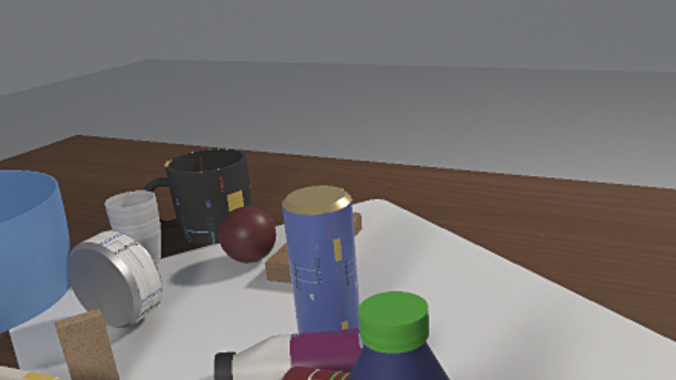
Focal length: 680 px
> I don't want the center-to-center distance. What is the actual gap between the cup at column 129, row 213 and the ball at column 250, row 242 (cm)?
6.6
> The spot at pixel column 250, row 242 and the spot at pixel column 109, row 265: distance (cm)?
15.2
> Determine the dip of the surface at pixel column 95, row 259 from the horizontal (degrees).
89
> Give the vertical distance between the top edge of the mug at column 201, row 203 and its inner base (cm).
8.6
